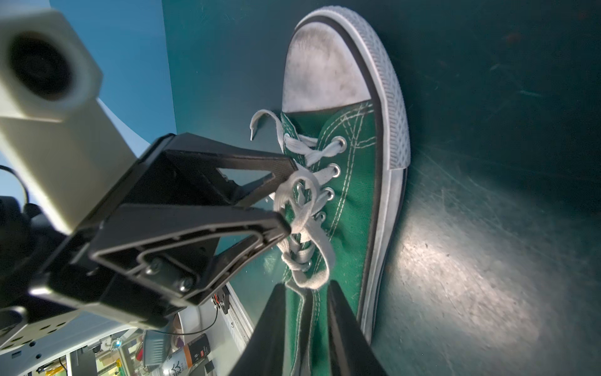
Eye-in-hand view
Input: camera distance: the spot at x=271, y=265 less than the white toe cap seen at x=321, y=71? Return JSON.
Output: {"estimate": false}
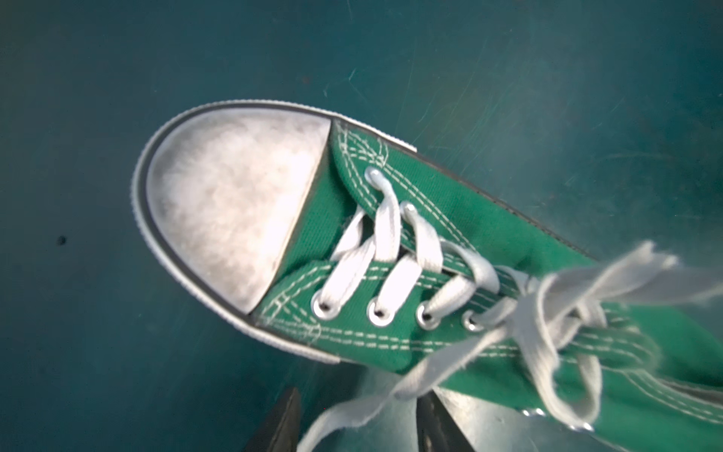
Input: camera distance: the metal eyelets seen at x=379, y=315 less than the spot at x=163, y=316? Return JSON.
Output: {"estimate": true}
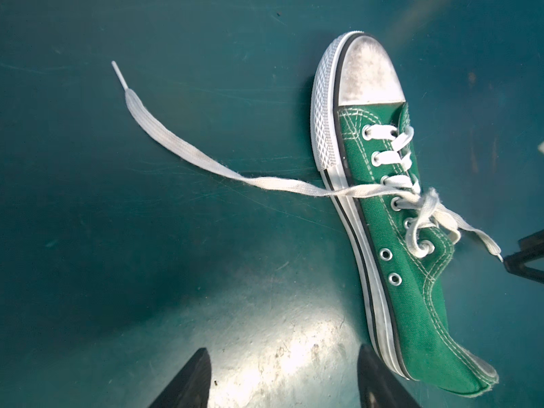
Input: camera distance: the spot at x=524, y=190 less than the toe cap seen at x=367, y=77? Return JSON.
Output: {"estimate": false}
